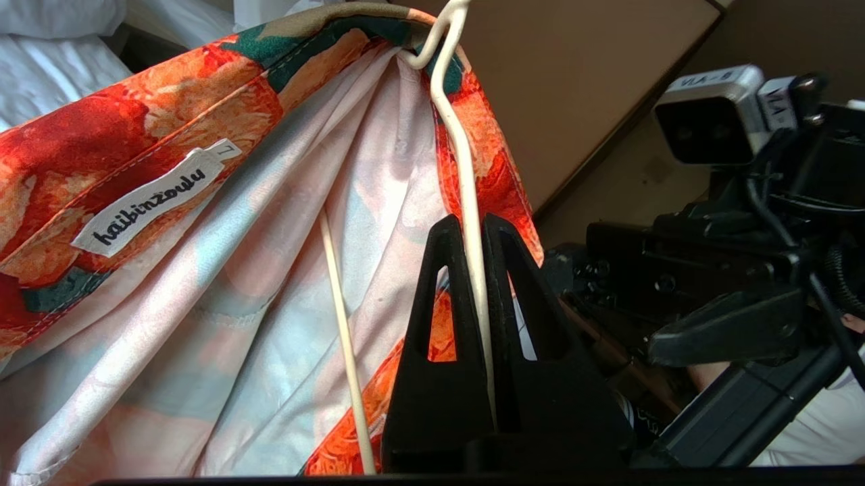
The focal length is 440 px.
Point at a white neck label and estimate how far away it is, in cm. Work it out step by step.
Position in the image: (130, 213)
Edges: (84, 250), (231, 142)
Apparent span = √((231 - 84)² + (250 - 142)²) = 182 px
Real span ≈ 5.3 cm
Distance from the camera = focal length × real span / apparent span = 440 × 5.3 / 182 = 12.8 cm
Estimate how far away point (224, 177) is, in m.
0.14
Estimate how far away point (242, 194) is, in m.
0.14
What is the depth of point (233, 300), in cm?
16.5
